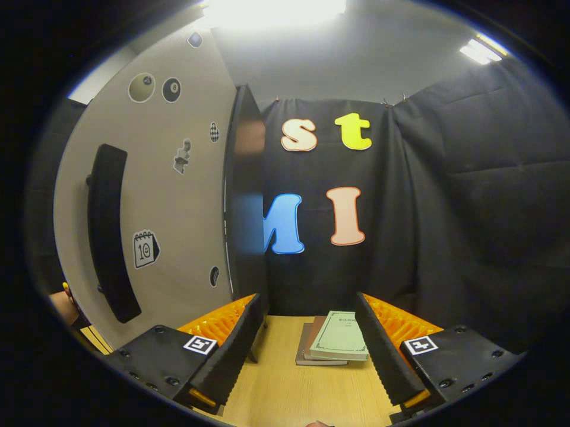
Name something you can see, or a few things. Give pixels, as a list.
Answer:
- tabletop (291, 397)
- door (165, 196)

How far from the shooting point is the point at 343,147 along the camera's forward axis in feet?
2.656

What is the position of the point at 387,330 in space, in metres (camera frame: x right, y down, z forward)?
(0.053, 0.072, 0.073)

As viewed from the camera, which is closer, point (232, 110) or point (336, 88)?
point (232, 110)

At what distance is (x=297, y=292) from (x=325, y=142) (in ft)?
2.610

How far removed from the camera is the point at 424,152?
620 mm

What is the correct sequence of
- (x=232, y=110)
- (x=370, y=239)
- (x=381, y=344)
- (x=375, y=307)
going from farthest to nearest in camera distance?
(x=370, y=239), (x=232, y=110), (x=375, y=307), (x=381, y=344)

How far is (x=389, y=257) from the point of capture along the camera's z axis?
67.7cm

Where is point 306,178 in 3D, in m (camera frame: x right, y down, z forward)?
(0.093, -0.177, 0.820)

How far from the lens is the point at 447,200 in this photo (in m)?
0.543

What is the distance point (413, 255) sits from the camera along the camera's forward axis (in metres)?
0.640

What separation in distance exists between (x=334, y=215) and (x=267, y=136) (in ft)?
1.761

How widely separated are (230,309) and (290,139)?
34.84 inches

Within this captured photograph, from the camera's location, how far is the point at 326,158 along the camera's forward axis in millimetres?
817

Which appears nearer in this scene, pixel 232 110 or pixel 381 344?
pixel 381 344

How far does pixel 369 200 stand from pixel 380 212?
0.076 m

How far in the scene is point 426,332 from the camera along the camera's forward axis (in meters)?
0.059

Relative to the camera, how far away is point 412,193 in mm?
671
